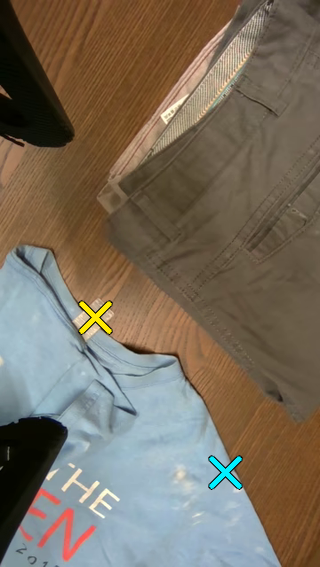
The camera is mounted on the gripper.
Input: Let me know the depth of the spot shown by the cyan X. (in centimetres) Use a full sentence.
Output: The camera sees the spot shown by the cyan X at a depth of 34.3 cm.
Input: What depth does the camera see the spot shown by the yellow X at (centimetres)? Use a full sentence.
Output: From the lens, the spot shown by the yellow X is about 32.0 cm away.
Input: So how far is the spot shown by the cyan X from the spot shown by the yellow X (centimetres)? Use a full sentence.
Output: Measured in 3D, the distance from the spot shown by the cyan X to the spot shown by the yellow X is 24.3 cm.
